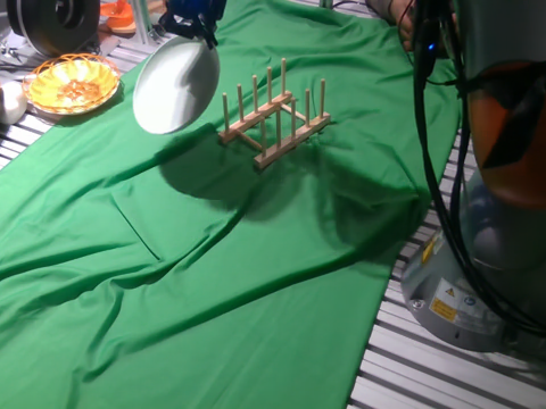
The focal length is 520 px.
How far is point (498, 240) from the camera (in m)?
0.656
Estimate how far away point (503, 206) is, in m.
0.537
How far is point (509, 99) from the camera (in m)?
0.488
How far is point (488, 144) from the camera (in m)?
0.515
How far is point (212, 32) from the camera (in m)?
0.888
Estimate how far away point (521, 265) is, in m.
0.653
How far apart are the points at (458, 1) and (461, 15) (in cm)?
1.3
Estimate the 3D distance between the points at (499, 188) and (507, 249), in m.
0.164
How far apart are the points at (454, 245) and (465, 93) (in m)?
0.243
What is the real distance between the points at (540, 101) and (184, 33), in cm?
56.2
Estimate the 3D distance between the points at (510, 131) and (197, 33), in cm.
54.4
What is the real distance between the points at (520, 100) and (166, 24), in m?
0.548
